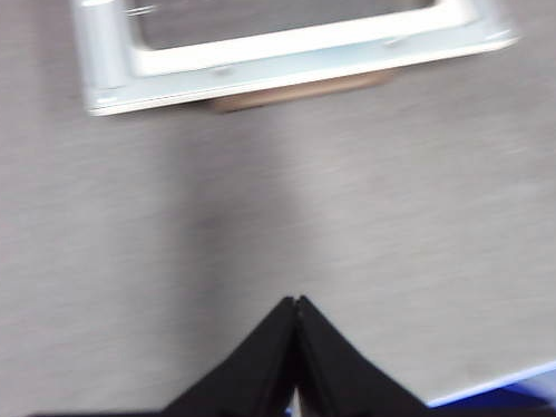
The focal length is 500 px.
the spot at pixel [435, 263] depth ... 13.3 inches
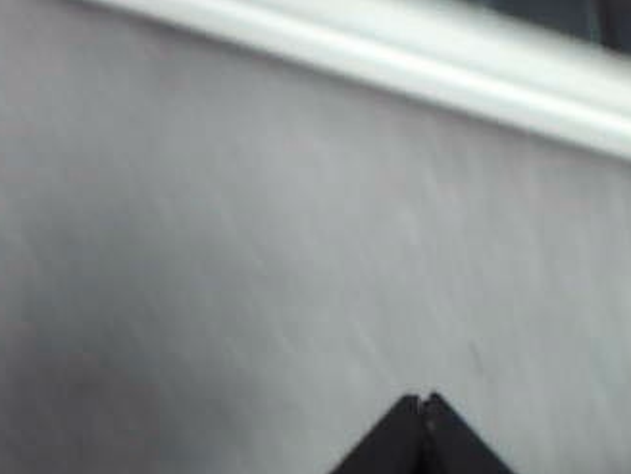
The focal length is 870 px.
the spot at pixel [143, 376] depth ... 11.8 inches
